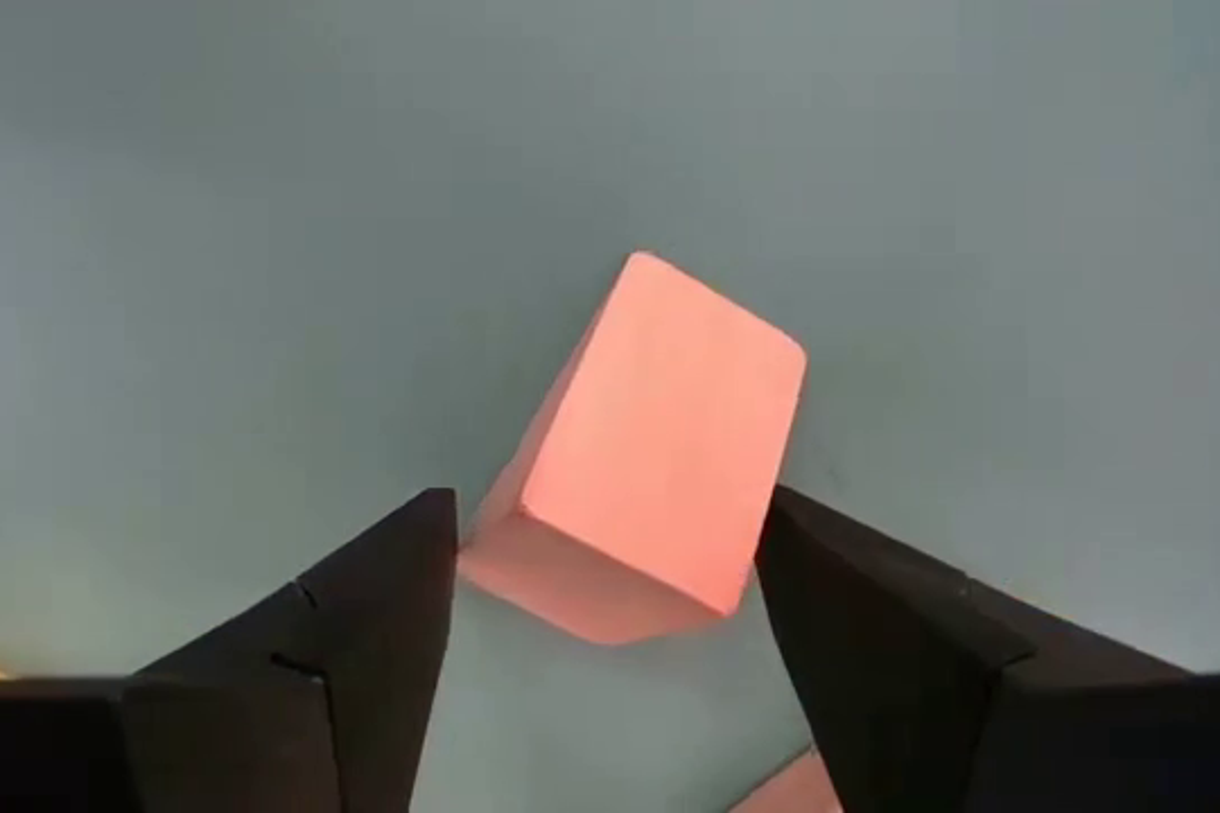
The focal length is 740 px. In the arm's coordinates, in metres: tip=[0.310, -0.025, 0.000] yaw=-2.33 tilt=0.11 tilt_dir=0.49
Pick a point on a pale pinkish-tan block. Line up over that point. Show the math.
Pale pinkish-tan block: at (651, 441)
Going straight down, the gripper lands at: (623, 527)
Error right in the picture ≈ 0.003 m
Error up in the picture ≈ 0.021 m
Picture right, in the arm's axes = (cos(yaw), sin(yaw)) = (cos(-2.33), sin(-2.33)) = (-0.688, -0.725)
Picture up, in the arm's axes = (-sin(yaw), cos(yaw)) = (0.725, -0.688)
Move = error right × picture right + error up × picture up = 0.003 × (-0.688, -0.725) + 0.021 × (0.725, -0.688) = (0.013, -0.017) m
Goal = tip + move = (0.310, -0.025) + (0.013, -0.017) = (0.323, -0.042) m
Length of the move = √(0.013² + (-0.017)²) = 0.021 m
Lined up to begin with (within 0.02 m)? 0.021 ≥ 0.02, so no
